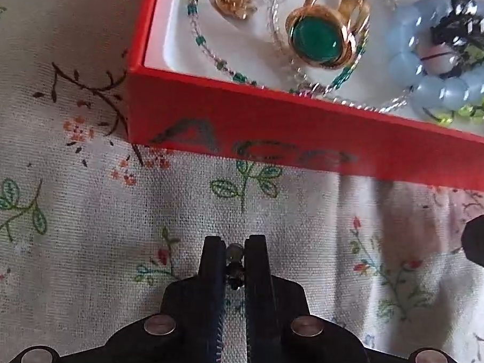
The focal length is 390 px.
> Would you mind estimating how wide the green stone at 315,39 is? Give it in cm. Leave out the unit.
1.6
